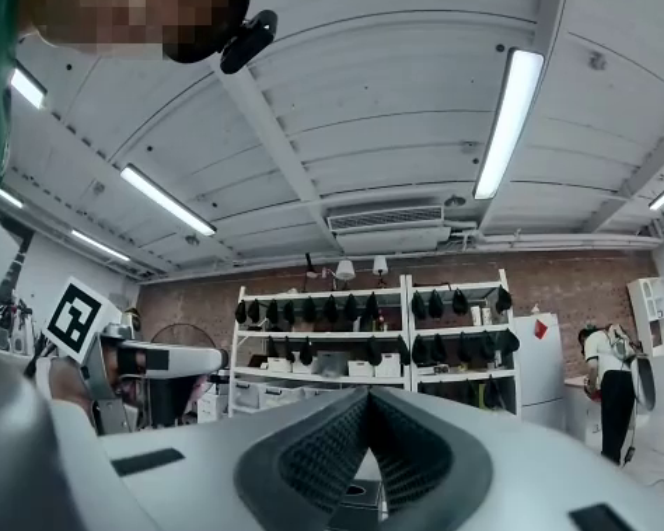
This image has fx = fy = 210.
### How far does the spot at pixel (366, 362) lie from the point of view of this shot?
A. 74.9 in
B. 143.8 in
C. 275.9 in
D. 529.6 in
A. 74.9 in

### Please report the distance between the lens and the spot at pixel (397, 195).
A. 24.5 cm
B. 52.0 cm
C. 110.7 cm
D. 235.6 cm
D. 235.6 cm

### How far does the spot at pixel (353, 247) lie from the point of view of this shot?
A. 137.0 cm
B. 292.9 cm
B. 292.9 cm

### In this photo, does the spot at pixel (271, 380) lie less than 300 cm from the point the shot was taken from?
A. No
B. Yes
B. Yes

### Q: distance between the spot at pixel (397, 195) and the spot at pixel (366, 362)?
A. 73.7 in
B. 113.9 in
A. 73.7 in

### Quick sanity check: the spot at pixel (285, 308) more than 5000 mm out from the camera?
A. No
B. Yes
A. No

